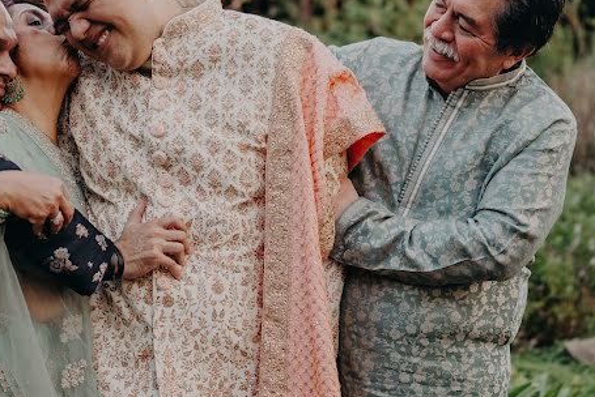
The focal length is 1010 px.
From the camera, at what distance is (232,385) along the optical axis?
251 centimetres

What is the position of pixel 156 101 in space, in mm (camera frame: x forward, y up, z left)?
(2566, 251, 364)

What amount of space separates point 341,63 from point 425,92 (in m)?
0.24

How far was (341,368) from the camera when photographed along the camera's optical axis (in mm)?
2740

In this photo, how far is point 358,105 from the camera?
266 cm

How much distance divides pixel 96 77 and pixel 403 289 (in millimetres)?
986

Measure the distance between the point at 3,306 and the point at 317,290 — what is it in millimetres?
755

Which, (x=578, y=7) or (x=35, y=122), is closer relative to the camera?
(x=35, y=122)

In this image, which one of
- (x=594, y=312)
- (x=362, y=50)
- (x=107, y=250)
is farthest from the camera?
(x=594, y=312)

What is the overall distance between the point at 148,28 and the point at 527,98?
1.00 metres

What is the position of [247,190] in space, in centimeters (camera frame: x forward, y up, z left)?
(253, 2, 13)

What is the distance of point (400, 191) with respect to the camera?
2718 mm

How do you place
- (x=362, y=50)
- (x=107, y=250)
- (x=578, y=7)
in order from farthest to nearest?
(x=578, y=7), (x=362, y=50), (x=107, y=250)

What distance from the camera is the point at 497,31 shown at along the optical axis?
255cm

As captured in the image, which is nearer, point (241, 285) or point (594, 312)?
point (241, 285)

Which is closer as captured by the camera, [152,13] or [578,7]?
[152,13]

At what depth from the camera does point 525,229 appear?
2489 millimetres

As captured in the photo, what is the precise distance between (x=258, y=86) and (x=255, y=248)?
0.41 metres

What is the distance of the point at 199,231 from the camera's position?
2.52 meters

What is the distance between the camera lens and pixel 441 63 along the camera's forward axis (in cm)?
265

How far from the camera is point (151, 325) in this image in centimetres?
249

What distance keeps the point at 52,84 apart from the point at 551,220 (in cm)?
133

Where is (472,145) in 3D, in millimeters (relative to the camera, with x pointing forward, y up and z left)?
(2629, 137, -446)
